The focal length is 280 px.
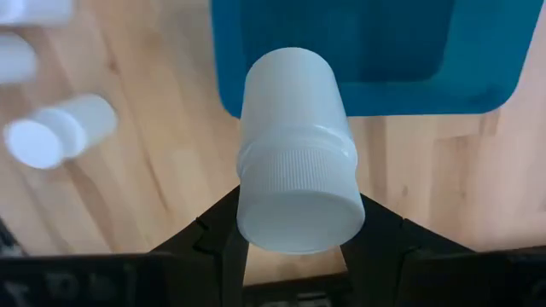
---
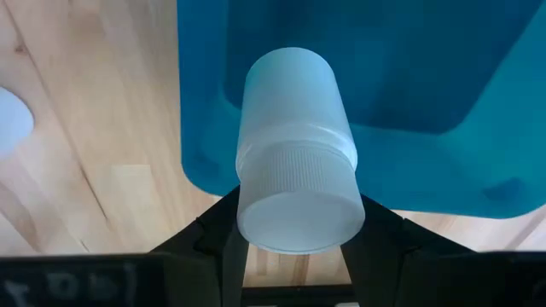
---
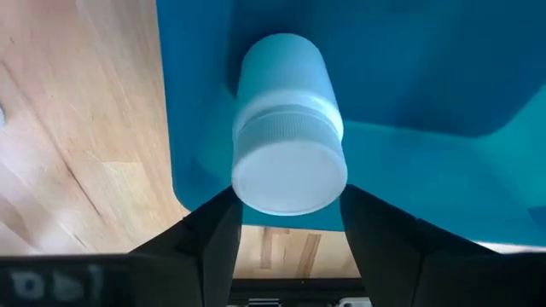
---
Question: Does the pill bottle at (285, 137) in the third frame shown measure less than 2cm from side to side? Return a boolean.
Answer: false

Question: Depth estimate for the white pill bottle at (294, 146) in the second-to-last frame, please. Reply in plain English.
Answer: I'd say 8.0cm.

